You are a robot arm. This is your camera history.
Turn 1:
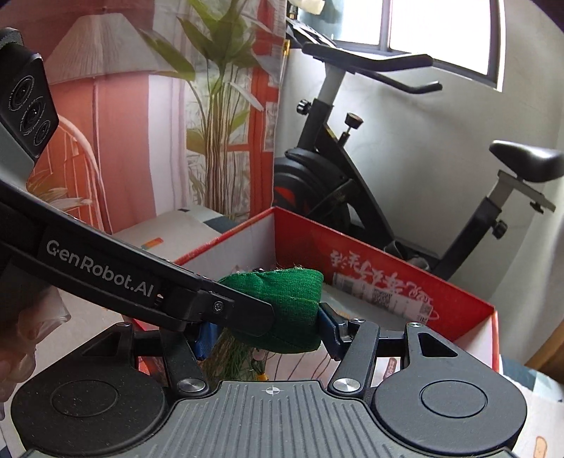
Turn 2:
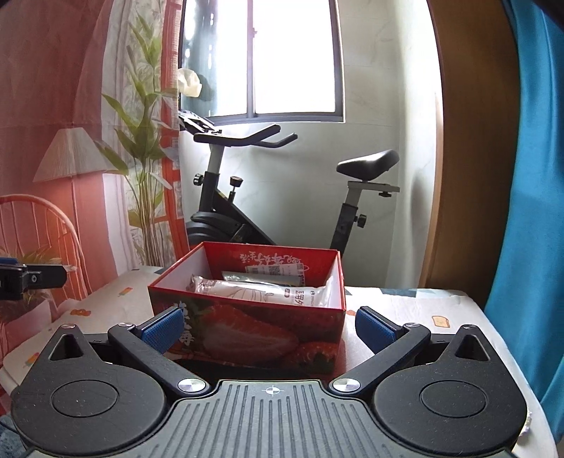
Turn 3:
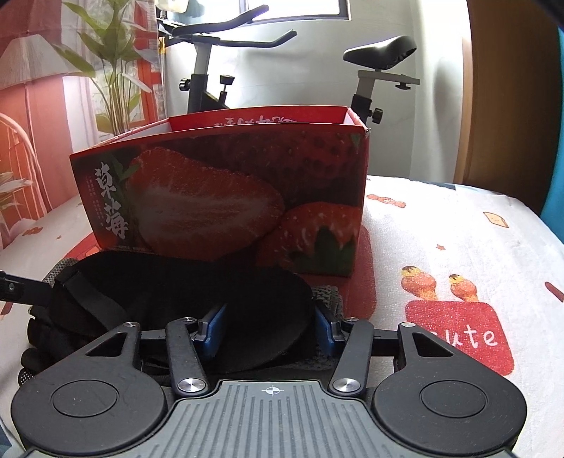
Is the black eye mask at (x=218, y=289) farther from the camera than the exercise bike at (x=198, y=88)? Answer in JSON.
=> {"estimate": false}
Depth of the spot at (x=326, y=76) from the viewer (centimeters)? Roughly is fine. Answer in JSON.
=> {"estimate_cm": 91}
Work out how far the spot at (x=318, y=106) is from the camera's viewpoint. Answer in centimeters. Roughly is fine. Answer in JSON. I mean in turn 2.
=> {"estimate_cm": 126}
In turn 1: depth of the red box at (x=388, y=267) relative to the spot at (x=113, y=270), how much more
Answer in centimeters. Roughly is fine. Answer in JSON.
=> {"estimate_cm": 20}
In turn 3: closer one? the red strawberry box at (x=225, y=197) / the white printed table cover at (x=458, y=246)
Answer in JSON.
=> {"estimate": "red strawberry box"}
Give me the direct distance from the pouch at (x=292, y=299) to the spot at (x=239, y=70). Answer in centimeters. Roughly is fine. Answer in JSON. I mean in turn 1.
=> {"estimate_cm": 60}
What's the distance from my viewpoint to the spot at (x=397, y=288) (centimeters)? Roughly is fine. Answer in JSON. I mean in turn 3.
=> {"estimate_cm": 21}
